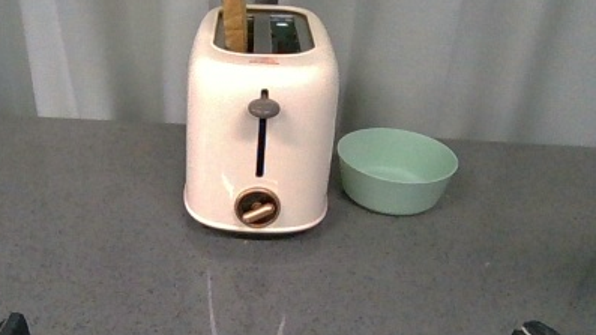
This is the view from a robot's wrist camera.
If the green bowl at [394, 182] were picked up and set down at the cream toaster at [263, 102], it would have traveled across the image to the left.
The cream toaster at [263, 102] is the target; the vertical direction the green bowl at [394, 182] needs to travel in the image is up.
